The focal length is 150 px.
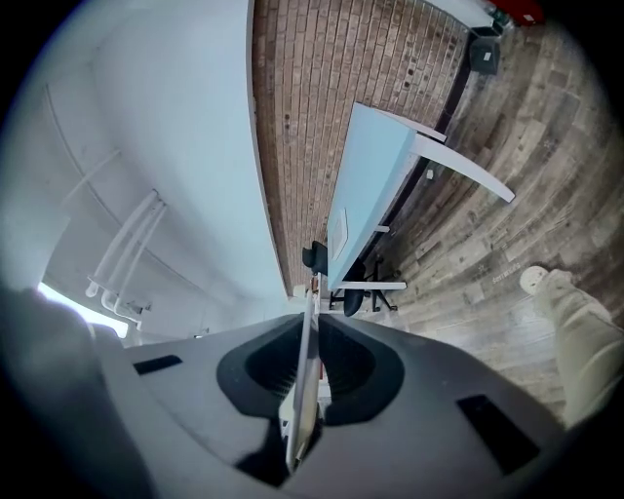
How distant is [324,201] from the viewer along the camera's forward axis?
149.0cm

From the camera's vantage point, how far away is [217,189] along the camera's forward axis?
124.1 cm

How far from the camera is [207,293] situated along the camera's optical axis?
9.476ft

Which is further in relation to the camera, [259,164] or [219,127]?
[259,164]

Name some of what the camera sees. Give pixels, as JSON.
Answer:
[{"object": "plate", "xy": [304, 385]}]

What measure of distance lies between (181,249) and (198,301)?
1264 millimetres

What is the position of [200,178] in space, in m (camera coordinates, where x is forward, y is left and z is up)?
(1.131, 1.073, 0.639)

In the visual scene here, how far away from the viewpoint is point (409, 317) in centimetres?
115.7

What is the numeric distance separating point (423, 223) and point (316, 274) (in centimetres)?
180.2

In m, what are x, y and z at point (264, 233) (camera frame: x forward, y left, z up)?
(1.779, 0.603, 0.156)

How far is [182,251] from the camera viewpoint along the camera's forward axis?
2.14 metres

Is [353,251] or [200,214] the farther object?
[200,214]

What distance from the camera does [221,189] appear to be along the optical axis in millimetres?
1243

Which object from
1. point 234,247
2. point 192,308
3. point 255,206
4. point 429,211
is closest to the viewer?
point 429,211

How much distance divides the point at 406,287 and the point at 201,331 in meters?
3.96

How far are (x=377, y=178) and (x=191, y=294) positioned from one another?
355.0cm

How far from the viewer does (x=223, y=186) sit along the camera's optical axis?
1.22 metres

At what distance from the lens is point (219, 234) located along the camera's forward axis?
1.84m
